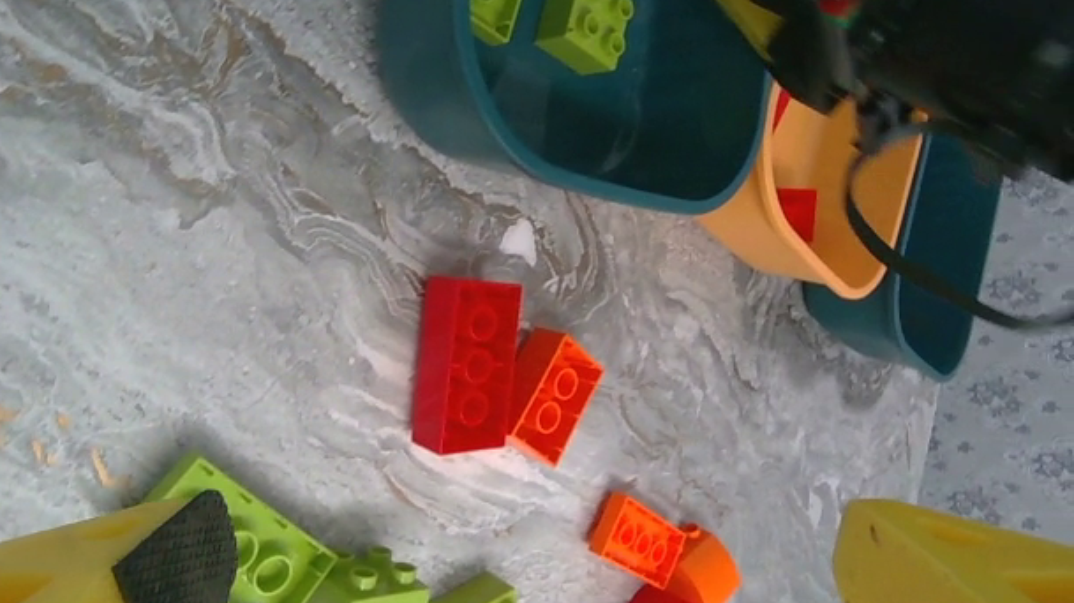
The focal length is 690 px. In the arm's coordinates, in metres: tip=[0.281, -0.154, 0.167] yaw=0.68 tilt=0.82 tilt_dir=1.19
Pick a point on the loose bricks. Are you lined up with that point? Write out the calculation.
Loose bricks: pixel (469, 362)
Where the gripper would land if it went straight down: (175, 366)
Offset right in the image ≈ 0.098 m
Offset up in the image ≈ -0.010 m
Image right, in the arm's axes = (cos(yaw), sin(yaw)) = (cos(0.68), sin(0.68)) = (0.778, 0.629)
Image up, in the arm's axes = (-sin(yaw), cos(yaw)) = (-0.629, 0.778)
Move = offset right × image right + offset up × image up = 0.098 × (0.778, 0.629) + (-0.010) × (-0.629, 0.778) = (0.083, 0.054) m
New position = tip + move = (0.281, -0.154) + (0.083, 0.054) = (0.364, -0.100) m
Distance to move = √(0.083² + 0.054²) = 0.099 m
Lined up (within 0.02 m)? 0.099 ≥ 0.02, so no
